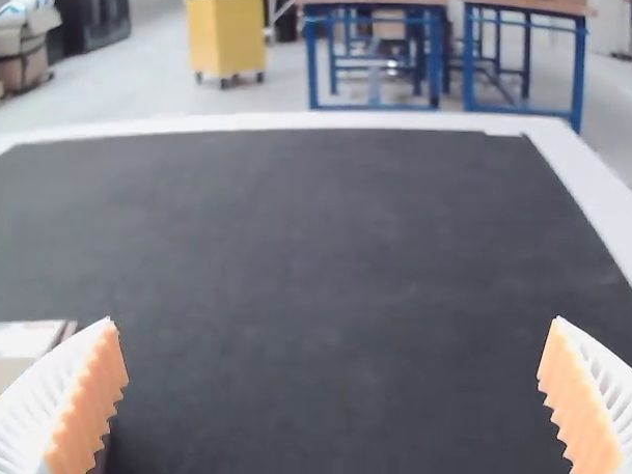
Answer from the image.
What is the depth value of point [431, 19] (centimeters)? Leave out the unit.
318.2
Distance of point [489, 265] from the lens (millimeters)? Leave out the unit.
536
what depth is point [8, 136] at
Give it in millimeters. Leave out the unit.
1127
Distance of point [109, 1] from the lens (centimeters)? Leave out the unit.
682.7
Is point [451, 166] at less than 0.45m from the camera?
no
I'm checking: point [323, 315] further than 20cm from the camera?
yes
